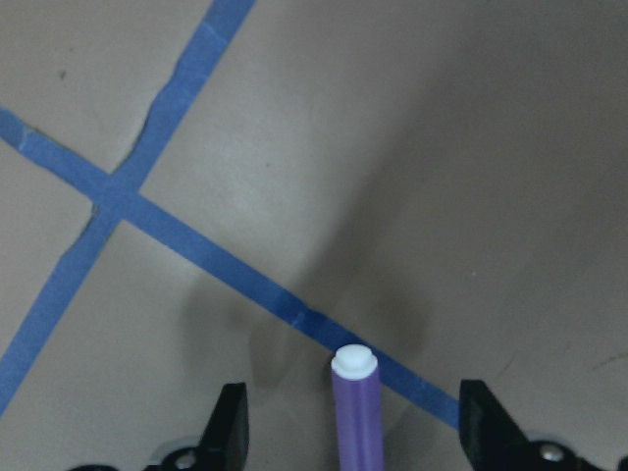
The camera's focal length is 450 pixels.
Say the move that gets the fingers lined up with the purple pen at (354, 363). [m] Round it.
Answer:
Right by 0.00m and up by 0.02m
